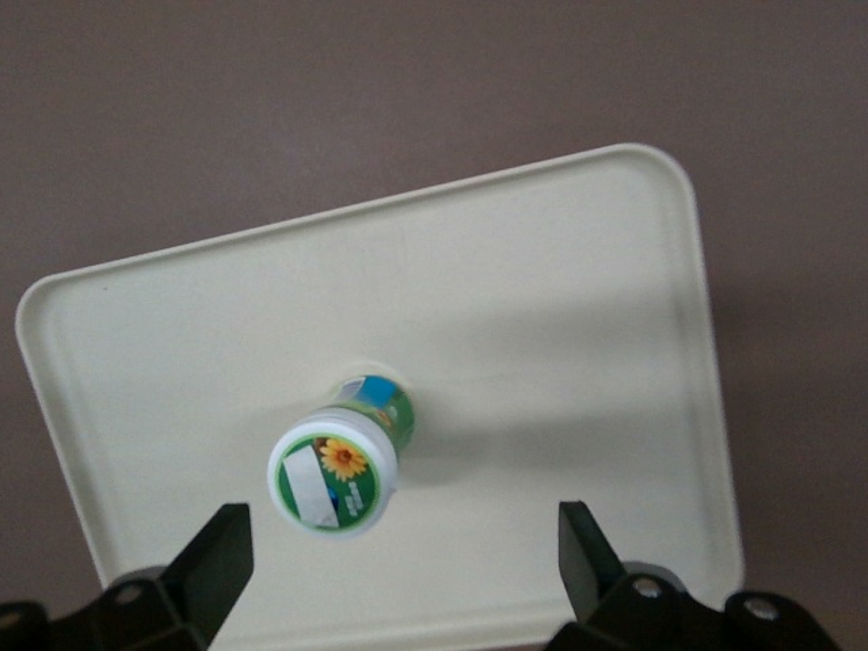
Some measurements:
Input: what sideways move puts the gripper in line with the tray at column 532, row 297?
Output: right by 5.9 cm
Input: Question for the scene: gripper goes 6 cm ahead in its facing direction — is the tray still beyond it?
Output: yes
